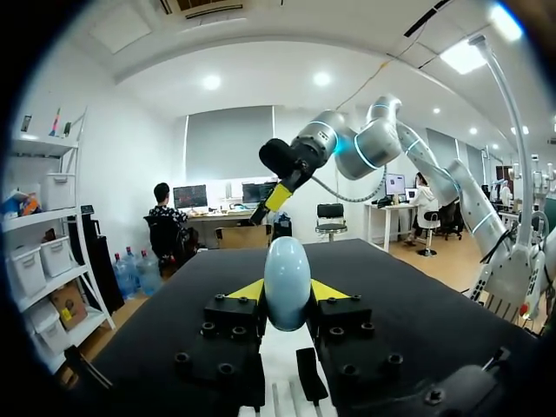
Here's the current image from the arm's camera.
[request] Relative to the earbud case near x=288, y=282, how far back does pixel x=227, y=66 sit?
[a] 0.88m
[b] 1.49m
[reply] b
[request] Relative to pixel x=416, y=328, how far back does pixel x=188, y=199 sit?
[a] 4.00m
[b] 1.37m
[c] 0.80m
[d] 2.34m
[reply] d
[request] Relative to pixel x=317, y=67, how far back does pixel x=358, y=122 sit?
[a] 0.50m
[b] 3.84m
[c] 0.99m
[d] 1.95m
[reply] c
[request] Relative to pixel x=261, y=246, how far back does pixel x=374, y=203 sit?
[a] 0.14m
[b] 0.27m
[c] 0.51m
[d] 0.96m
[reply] d
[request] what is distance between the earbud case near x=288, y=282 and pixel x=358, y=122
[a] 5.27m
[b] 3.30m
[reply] b
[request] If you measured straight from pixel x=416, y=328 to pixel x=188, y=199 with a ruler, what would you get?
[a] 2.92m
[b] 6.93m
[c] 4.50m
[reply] a
